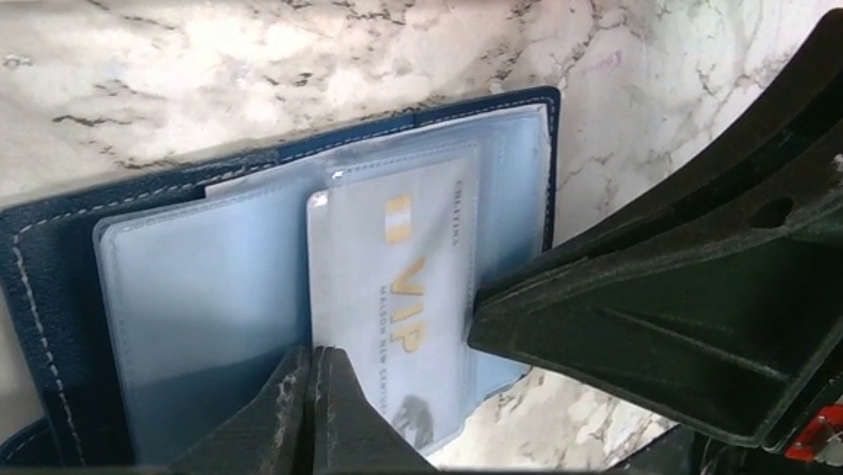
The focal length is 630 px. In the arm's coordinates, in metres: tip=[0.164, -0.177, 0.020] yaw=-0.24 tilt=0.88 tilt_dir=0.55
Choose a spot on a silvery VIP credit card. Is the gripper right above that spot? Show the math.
Silvery VIP credit card: pixel (390, 223)
Spot straight below the gripper: (287, 346)
Error right in the picture ≈ 0.026 m
Error up in the picture ≈ 0.030 m
Picture right, in the arm's axes = (cos(yaw), sin(yaw)) = (cos(-0.24), sin(-0.24)) = (0.971, -0.238)
Picture up, in the arm's axes = (-sin(yaw), cos(yaw)) = (0.238, 0.971)
Move = error right × picture right + error up × picture up = 0.026 × (0.971, -0.238) + 0.030 × (0.238, 0.971) = (0.032, 0.023) m
Target = tip + move = (0.164, -0.177) + (0.032, 0.023) = (0.196, -0.154) m
Distance to move = √(0.032² + 0.023²) = 0.039 m
Lined up (within 0.02 m)? 0.039 ≥ 0.02, so no
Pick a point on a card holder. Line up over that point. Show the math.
Card holder: pixel (40, 233)
Spot straight below the gripper: (287, 346)
Error right in the picture ≈ -0.054 m
Error up in the picture ≈ 0.037 m
Picture right, in the arm's axes = (cos(yaw), sin(yaw)) = (cos(-0.24), sin(-0.24)) = (0.971, -0.238)
Picture up, in the arm's axes = (-sin(yaw), cos(yaw)) = (0.238, 0.971)
Move = error right × picture right + error up × picture up = -0.054 × (0.971, -0.238) + 0.037 × (0.238, 0.971) = (-0.044, 0.049) m
Target = tip + move = (0.164, -0.177) + (-0.044, 0.049) = (0.120, -0.128) m
Distance to move = √((-0.044)² + 0.049²) = 0.066 m
Lined up already (within 0.02 m)? 0.066 ≥ 0.02, so no
